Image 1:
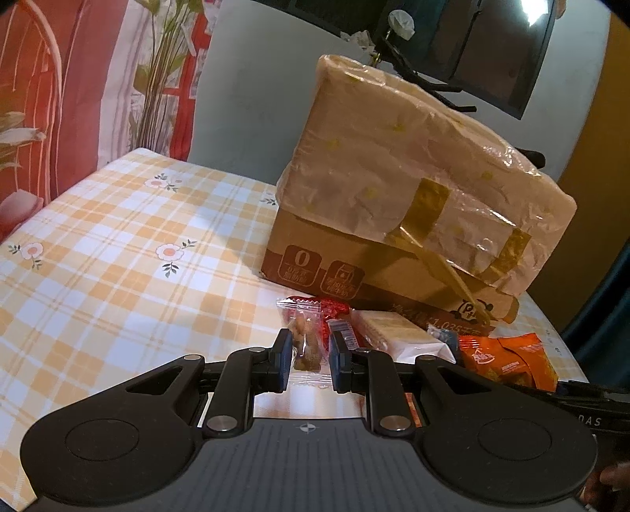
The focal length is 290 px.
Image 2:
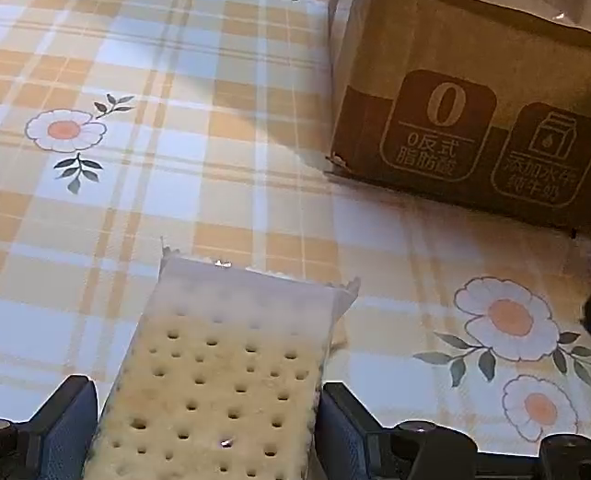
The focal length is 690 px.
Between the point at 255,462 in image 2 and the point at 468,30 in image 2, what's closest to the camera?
The point at 255,462 in image 2 is closer.

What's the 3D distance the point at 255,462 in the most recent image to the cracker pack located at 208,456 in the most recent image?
approx 1 cm

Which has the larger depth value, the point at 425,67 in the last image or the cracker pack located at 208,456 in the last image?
The point at 425,67 in the last image is more distant.

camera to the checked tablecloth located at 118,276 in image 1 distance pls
About 23 cm from the camera.

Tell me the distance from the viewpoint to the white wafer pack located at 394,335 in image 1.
22 cm.

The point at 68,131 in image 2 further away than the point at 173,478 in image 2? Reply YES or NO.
YES

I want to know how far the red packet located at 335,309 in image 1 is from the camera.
28 cm from the camera.

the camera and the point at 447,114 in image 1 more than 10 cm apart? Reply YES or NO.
YES

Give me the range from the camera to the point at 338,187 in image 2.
26 cm.

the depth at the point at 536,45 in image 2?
Somewhere near 22 cm.

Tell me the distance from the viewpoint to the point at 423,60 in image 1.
About 136 cm.

